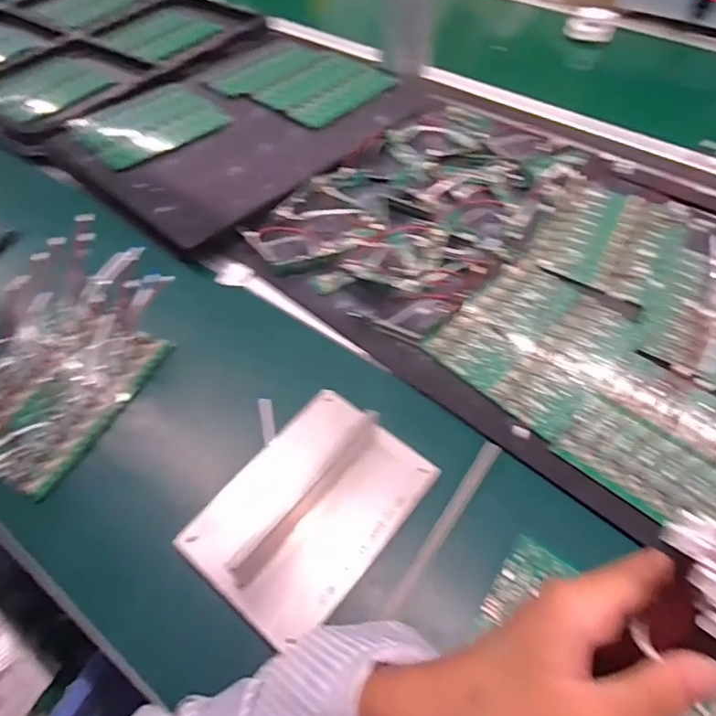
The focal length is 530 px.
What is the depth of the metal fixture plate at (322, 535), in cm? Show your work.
Endpoints: (391, 433), (229, 603)
True size ≈ 20.7 cm
Size in the image = √((391 - 229)² + (603 - 433)²) = 235 px
Depth = focal length × true size / size in the image = 530 × 20.7 / 235 = 46.7 cm
